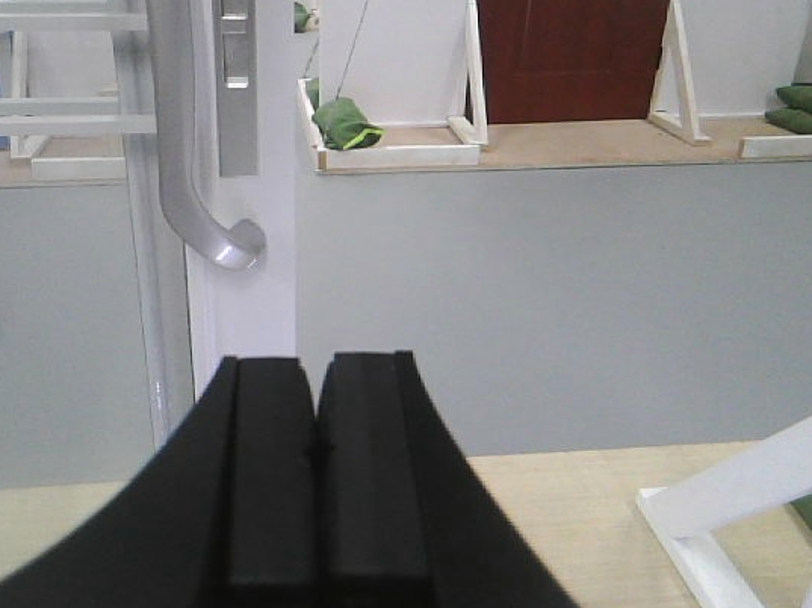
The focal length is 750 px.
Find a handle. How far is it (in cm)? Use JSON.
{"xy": [173, 159], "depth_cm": 44.9}
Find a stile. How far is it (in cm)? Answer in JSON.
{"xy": [272, 235], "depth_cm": 53.0}
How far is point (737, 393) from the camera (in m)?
1.555
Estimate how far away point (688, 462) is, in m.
1.319
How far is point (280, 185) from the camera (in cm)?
51.6
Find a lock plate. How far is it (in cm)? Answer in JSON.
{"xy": [236, 31], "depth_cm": 46.8}
